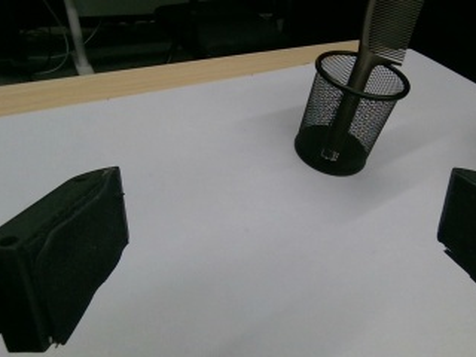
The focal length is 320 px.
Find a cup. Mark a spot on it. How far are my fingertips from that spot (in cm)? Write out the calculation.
Where the fingertips would meet: pixel (290, 184), depth: about 11.2 cm
Cup: pixel (348, 122), depth: about 29.9 cm
Ahead = object depth - fingertip depth = 29.9 - 11.2 = 18.7 cm
Right of the fingertips: about 7.1 cm
Down from the fingertips: about -5.4 cm
Straight-line distance = sqrt(ahead^2 + right^2 + down^2) = sqrt(18.7^2 + 7.1^2 + (-5.4)^2) = 20.7 cm
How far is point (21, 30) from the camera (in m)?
1.600
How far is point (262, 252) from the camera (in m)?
0.261
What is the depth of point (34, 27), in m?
1.620
